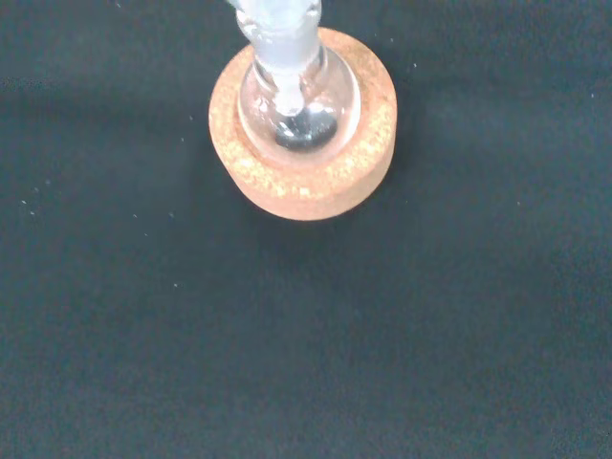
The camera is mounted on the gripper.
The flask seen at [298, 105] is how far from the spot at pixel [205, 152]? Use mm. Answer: 68 mm
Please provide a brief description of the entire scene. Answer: A clear round-bottomed glass flask rests in a tan cork ring near the top of the image, with another glass piece fitted into its neck. The surface beneath is dark and scattered with a few small pale specks. The remainder of the surface is otherwise empty.
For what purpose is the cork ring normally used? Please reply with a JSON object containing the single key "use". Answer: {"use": "holding a round-bottomed vessel upright"}
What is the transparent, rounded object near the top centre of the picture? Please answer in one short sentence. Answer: It is a round-bottomed glass flask.
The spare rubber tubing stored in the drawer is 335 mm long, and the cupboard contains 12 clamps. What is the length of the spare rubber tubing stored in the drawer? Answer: 335 mm
